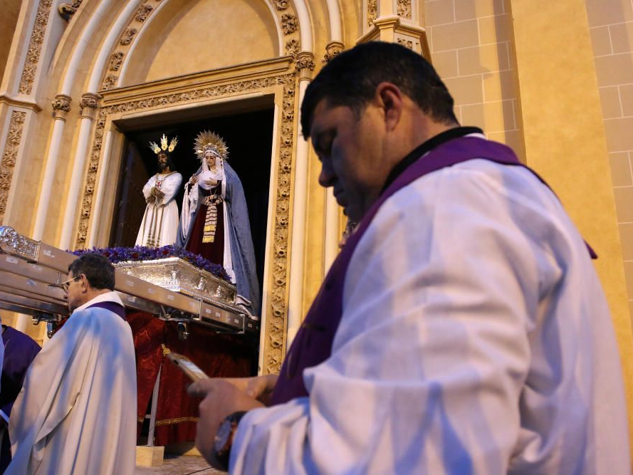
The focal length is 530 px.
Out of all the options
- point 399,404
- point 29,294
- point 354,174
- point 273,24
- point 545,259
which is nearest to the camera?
point 399,404

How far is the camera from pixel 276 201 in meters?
6.38

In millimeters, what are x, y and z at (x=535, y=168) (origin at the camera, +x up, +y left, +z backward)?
(605, -1913, -4697)

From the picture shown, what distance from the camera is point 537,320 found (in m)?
0.81

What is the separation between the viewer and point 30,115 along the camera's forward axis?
740 cm

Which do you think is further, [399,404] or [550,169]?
[550,169]

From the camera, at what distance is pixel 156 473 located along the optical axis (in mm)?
4353

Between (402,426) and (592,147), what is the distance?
466cm

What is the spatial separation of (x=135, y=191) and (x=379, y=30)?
4.53 m

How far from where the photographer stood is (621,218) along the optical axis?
497 centimetres

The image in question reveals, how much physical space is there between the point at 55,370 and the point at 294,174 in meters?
4.02

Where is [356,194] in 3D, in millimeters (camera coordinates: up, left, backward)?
(90, -84, -1118)

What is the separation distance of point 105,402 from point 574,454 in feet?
9.58

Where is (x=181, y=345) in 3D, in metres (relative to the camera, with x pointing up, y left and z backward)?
(-1.14, 1.43, -5.56)

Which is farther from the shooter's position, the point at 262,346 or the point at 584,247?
the point at 262,346

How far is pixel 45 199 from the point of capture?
23.6 ft

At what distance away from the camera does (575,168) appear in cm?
460

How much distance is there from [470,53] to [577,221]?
251 centimetres

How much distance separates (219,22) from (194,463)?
20.5 feet

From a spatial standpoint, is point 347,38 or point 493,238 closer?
point 493,238

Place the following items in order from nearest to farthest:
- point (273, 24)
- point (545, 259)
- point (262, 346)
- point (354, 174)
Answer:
1. point (545, 259)
2. point (354, 174)
3. point (262, 346)
4. point (273, 24)

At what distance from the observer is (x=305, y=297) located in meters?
5.79

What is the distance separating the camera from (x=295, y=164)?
6.42 meters
